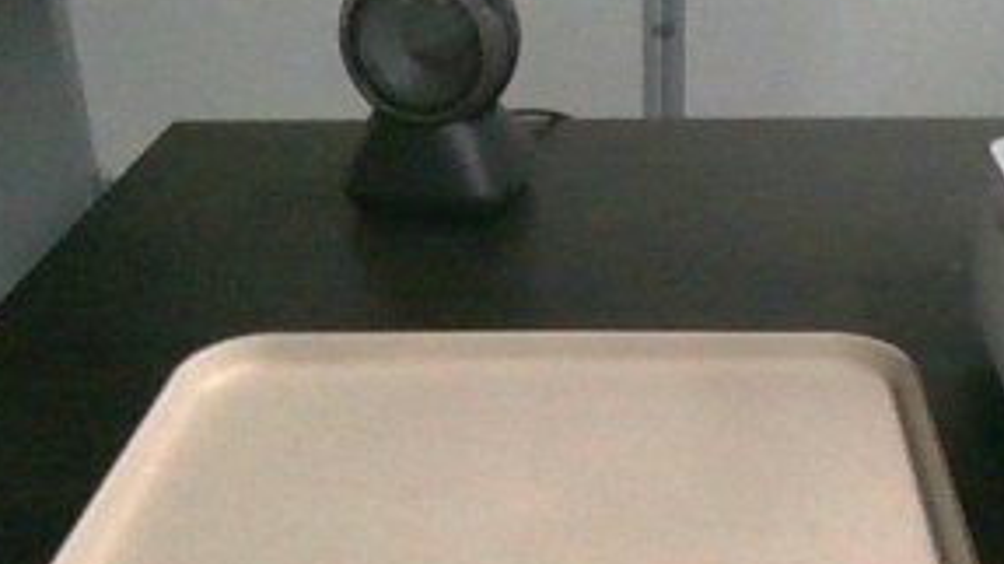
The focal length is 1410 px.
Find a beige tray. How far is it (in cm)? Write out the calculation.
Location: (519, 520)
Opposite edges: (82, 516), (960, 516)
Size in the image = 960 − 82 = 878 px
Physical size ≈ 30.0 cm
Distance = focal length × physical size / size in the image = 1410 × 30.0 / 878 = 48.2 cm
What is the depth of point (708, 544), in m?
0.480
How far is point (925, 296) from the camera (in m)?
0.643
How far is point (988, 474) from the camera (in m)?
0.514
